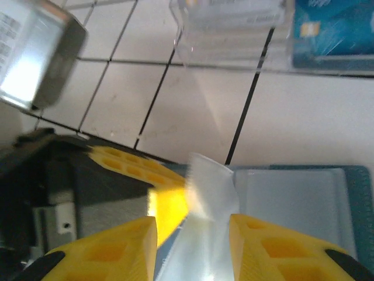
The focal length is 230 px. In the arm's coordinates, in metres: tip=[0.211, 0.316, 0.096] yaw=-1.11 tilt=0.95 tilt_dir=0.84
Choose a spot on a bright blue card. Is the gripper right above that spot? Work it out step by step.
Bright blue card: pixel (330, 30)
Going straight down, the gripper lands at: (247, 232)
Gap right in the picture ≈ 0.078 m
Gap up in the picture ≈ 0.121 m
Picture right, in the arm's axes = (cos(yaw), sin(yaw)) = (cos(-1.11), sin(-1.11)) = (0.445, -0.896)
Picture up, in the arm's axes = (-sin(yaw), cos(yaw)) = (0.896, 0.445)
Move = gap right * picture right + gap up * picture up = 0.078 * (0.445, -0.896) + 0.121 * (0.896, 0.445) = (0.143, -0.016) m
Target = tip + move = (0.211, 0.316) + (0.143, -0.016) = (0.354, 0.300) m
Length of the move = sqrt(0.143^2 + (-0.016)^2) = 0.144 m
Lined up (within 0.02 m)? 0.144 >= 0.02, so no
